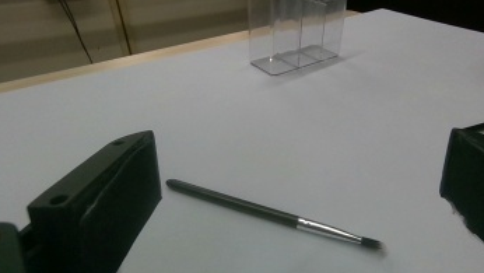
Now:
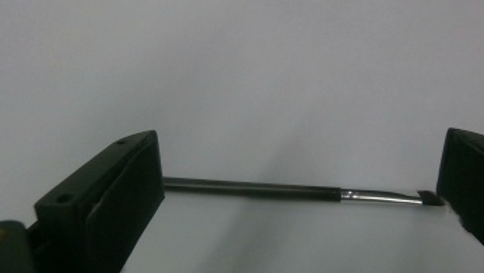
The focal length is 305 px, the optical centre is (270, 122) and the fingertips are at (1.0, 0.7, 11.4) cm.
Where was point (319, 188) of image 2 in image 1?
[284, 213]
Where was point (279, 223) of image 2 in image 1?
[253, 237]
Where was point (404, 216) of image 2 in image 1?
[346, 251]
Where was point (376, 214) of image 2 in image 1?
[322, 242]
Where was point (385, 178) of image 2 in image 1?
[337, 219]
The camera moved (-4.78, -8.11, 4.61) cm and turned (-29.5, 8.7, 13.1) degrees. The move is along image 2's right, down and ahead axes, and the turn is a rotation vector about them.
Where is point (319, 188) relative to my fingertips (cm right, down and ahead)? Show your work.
In image 1: (284, 213)
Lens distortion: small
Corrected for the turn = (284, 213) rotated by (29.5, -8.7, -13.1) degrees = (239, 53)
Parallax in y = 53 - 188 = -135 px
Pixels from centre = 53 - 122 = -69 px
Depth = (focal length * move down - pixels from centre * move ahead) / parallax = (305 * (-8.11) - (-69) * 4.61) / (-135) = (-2473.55 - (-318.09)) / (-135) = -2155.46 / (-135) = 16.0 cm
Right of the camera = (x - centre x) * depth / focal length = (319 - 270) * 16.0 / 305 = 2.6 cm
Down from the camera = (y - centre y) * depth / focal length = (188 - 122) * 16.0 / 305 = 3.5 cm
From the fingertips = (right, down, depth) - fingertips = (2.6, 3.5, 16.0) - (1.0, 0.7, 11.4) = (1.6, 2.8, 4.6) cm
Would the fingertips close on that exact spot? no
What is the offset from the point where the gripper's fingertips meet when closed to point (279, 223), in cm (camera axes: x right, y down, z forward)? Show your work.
In image 1: (253, 237)
Lens distortion: small
Corrected for the turn = (253, 237) rotated by (29.5, -8.7, -13.1) degrees = (215, 82)
Parallax in y = 82 - 223 = -141 px
Pixels from centre = 82 - 122 = -40 px
Depth = (focal length * move down - pixels from centre * move ahead) / parallax = (305 * (-8.11) - (-40) * 4.61) / (-141) = (-2473.55 - (-184.4)) / (-141) = -2289.15 / (-141) = 16.2 cm
Right of the camera = (x - centre x) * depth / focal length = (279 - 270) * 16.2 / 305 = 0.5 cm
Down from the camera = (y - centre y) * depth / focal length = (223 - 122) * 16.2 / 305 = 5.4 cm
From the fingertips = (right, down, depth) - fingertips = (0.5, 5.4, 16.2) - (1.0, 0.7, 11.4) = (-0.5, 4.7, 4.8) cm
Would the fingertips close on that exact spot? no
